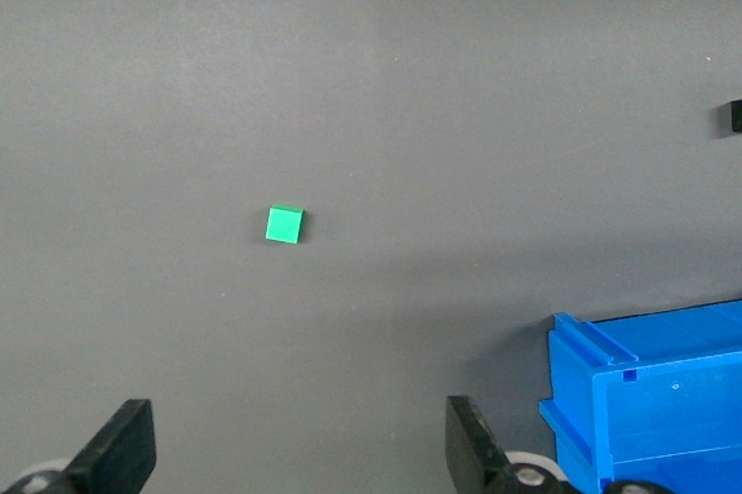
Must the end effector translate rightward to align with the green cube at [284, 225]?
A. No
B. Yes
A
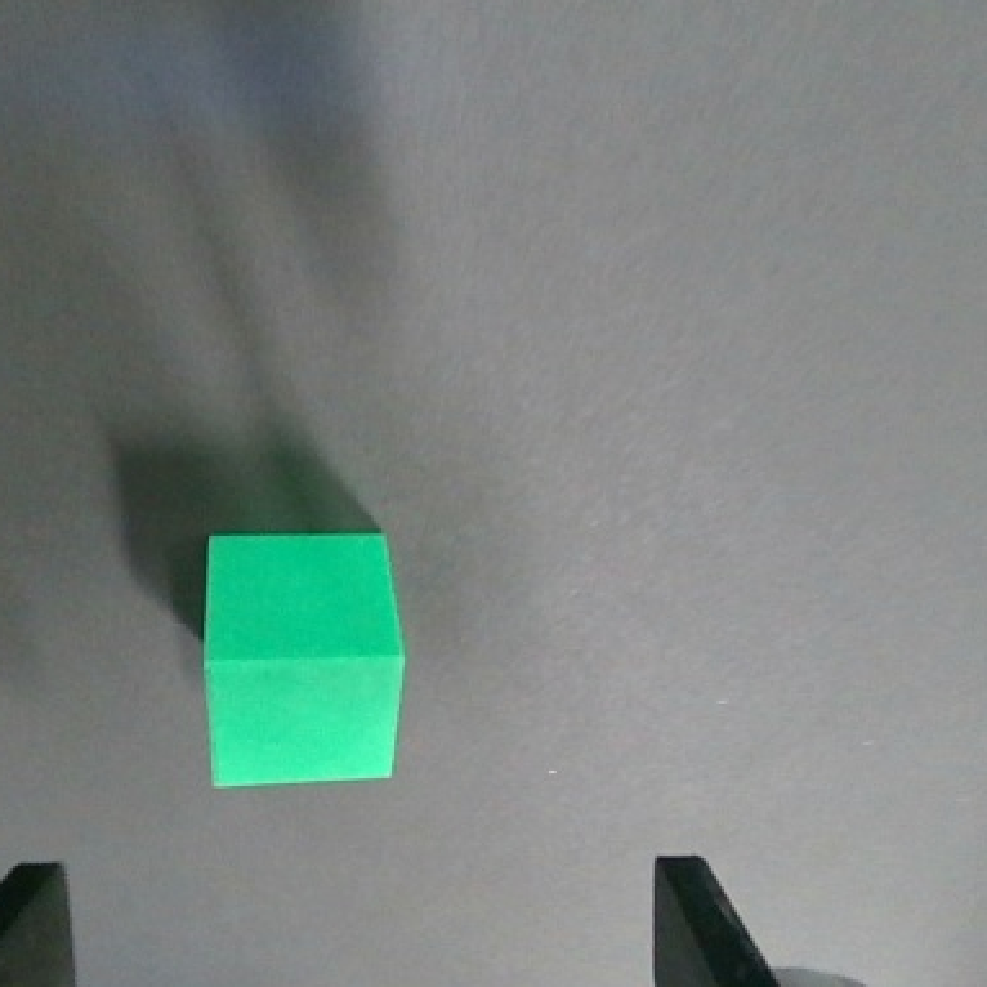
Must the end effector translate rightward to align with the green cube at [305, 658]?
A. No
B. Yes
A
